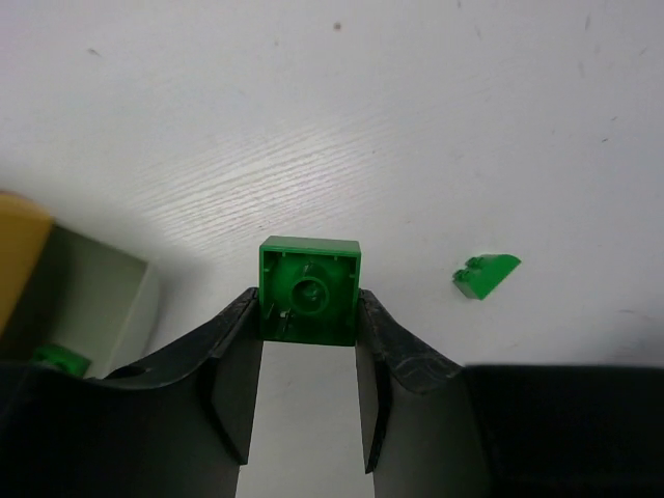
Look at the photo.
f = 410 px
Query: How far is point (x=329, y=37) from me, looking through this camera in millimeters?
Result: Around 353 mm.
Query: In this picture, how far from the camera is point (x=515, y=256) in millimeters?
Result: It's 335 mm away.
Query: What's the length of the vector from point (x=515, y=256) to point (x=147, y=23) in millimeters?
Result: My estimate is 364 mm.
